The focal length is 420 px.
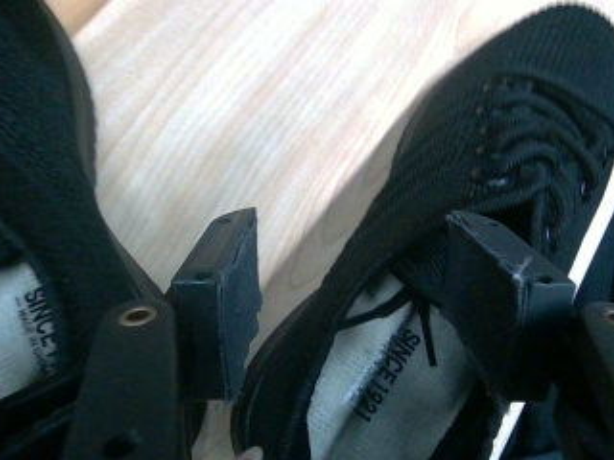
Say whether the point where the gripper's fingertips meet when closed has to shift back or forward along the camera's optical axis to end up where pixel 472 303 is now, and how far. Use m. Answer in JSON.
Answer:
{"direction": "back", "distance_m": 0.024}

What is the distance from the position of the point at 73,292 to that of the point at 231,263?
2.42 inches

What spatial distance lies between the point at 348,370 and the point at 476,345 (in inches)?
4.47

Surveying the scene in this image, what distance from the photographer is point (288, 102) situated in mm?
232

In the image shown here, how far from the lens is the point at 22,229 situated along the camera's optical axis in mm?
118

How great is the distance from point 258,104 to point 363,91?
61 millimetres

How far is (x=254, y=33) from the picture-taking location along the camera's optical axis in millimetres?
242

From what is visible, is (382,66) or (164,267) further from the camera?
(382,66)

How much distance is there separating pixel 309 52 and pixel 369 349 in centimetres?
16.9

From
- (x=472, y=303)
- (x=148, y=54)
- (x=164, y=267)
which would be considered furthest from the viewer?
(x=148, y=54)

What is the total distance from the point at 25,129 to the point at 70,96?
58 millimetres

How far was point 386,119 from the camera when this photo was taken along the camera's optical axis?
235 millimetres

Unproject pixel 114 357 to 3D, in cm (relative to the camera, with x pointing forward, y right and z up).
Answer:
(6.2, -2.9, -1.9)

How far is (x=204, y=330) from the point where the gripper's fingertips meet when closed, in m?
0.05

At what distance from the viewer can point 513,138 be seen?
0.578 ft

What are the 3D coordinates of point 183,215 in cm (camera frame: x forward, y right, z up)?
(21.1, -6.2, 0.7)

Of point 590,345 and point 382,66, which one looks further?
point 382,66

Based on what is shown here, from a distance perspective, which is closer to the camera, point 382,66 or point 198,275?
point 198,275

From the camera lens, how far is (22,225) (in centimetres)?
11.8

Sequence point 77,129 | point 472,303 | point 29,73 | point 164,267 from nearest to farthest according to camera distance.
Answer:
1. point 472,303
2. point 29,73
3. point 77,129
4. point 164,267

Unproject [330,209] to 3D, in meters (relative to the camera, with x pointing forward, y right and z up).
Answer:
(0.218, 0.013, 0.011)

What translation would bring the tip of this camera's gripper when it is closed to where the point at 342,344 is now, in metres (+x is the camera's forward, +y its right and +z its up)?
(0.081, 0.005, -0.046)

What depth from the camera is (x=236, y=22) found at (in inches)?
9.55

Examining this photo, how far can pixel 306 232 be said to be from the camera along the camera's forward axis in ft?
0.70

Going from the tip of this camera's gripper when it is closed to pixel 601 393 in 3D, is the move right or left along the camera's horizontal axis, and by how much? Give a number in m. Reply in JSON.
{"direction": "right", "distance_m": 0.030}

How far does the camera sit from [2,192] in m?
0.12

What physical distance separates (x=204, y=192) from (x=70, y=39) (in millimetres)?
114
